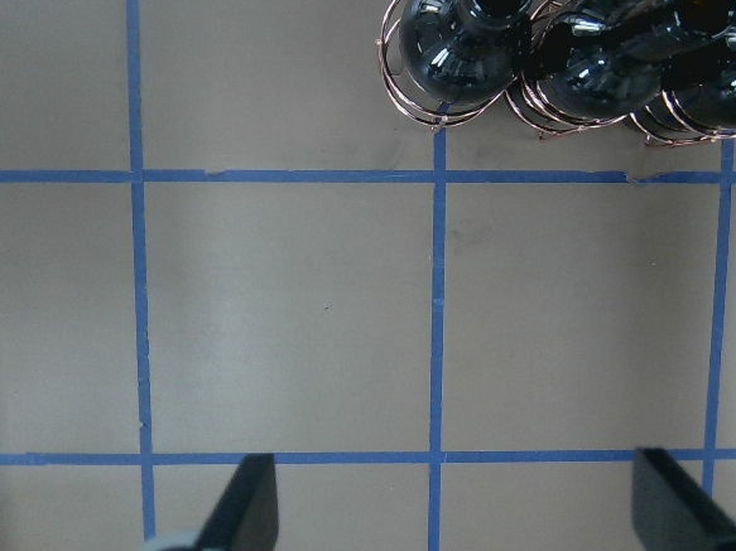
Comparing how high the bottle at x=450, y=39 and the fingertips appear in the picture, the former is higher.
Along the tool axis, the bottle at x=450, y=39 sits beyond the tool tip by 5.9 inches.
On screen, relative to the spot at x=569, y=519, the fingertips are higher.
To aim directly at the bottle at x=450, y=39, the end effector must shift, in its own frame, up.
